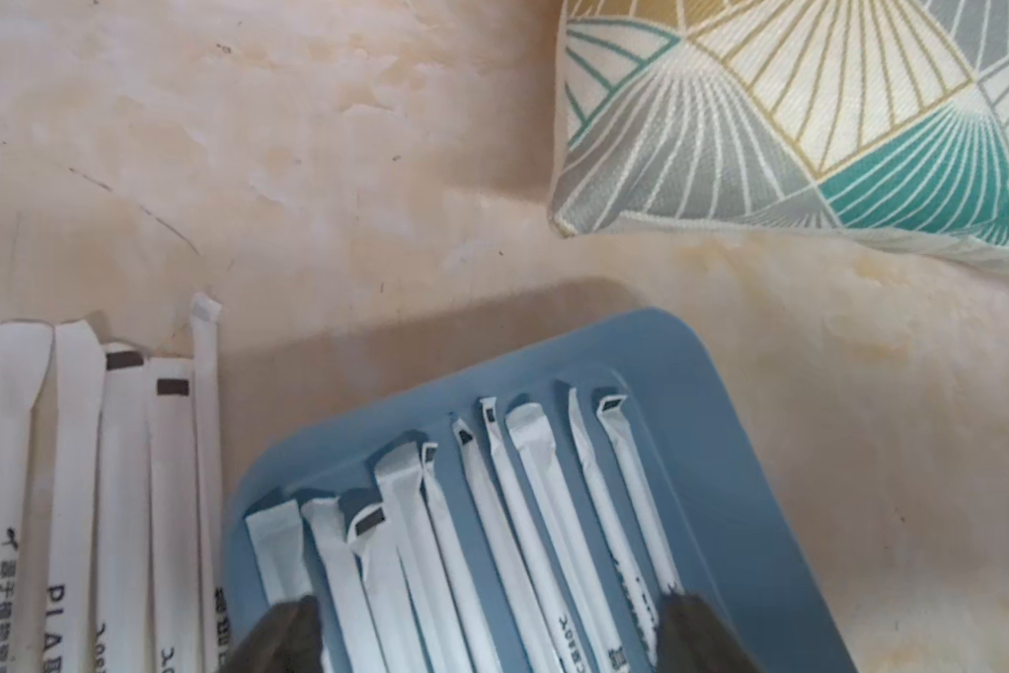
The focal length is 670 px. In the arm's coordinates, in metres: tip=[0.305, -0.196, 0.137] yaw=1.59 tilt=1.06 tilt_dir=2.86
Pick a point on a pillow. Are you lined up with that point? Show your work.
Pillow: pixel (898, 34)
Where the gripper would land, going straight down: (284, 648)
Error right in the image ≈ 0.155 m
Error up in the image ≈ 0.174 m
Image right, in the arm's axes = (cos(yaw), sin(yaw)) = (cos(1.59), sin(1.59)) = (-0.019, 1.000)
Image up, in the arm's axes = (-sin(yaw), cos(yaw)) = (-1.000, -0.019)
Move = error right · image right + error up · image up = 0.155 · (-0.019, 1.000) + 0.174 · (-1.000, -0.019) = (-0.177, 0.152) m
Target = tip + move = (0.305, -0.196) + (-0.177, 0.152) = (0.128, -0.044) m
Length of the move = √((-0.177)² + 0.152²) = 0.233 m
Lined up (within 0.02 m)? 0.233 ≥ 0.02, so no
